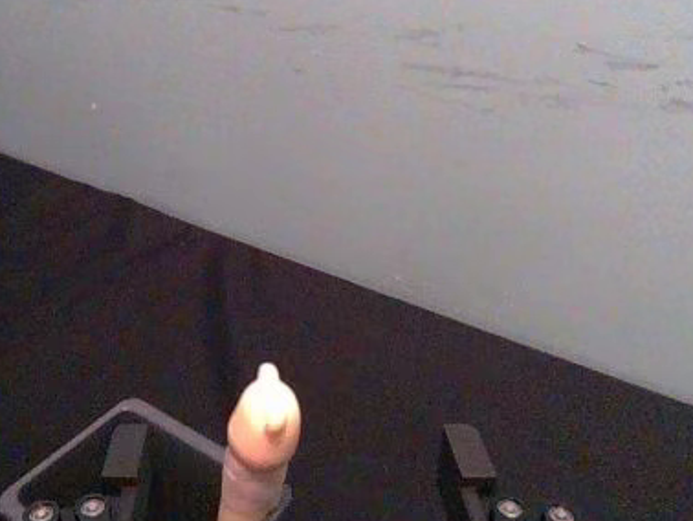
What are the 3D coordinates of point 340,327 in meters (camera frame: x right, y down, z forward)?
(-0.005, 0.042, 0.465)

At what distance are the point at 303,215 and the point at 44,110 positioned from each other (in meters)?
0.281

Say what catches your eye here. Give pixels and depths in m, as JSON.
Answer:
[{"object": "holder", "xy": [74, 472], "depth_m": 0.207}, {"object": "beige bear-head handle", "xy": [261, 443], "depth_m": 0.169}]

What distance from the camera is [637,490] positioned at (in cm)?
37.1

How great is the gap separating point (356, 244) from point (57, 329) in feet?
0.680

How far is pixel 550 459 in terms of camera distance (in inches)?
15.10

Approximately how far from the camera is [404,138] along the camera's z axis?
45.3 cm

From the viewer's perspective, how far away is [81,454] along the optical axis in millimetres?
208

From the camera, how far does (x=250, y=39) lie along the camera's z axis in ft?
1.564

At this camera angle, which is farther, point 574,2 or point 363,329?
point 363,329

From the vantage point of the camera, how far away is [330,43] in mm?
448

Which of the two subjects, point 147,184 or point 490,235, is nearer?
point 490,235

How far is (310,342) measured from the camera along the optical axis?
450 mm

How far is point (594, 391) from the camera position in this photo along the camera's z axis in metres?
0.431

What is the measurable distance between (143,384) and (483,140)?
0.789ft

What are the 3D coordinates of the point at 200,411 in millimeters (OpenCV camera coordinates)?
(-79, 82, 391)

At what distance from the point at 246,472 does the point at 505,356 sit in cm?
30.1

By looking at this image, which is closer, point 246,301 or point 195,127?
point 246,301
